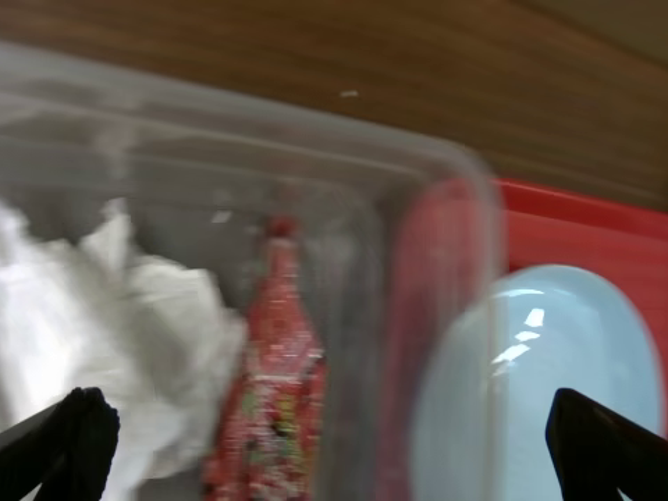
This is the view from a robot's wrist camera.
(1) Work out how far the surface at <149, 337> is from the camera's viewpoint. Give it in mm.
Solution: 159
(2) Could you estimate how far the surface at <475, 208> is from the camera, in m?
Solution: 0.248
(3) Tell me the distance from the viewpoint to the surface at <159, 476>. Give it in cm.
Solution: 16.3
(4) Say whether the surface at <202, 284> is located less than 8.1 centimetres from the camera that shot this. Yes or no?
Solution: No.
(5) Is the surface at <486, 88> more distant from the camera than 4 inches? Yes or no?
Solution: Yes.
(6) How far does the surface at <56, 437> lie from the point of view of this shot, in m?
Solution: 0.076
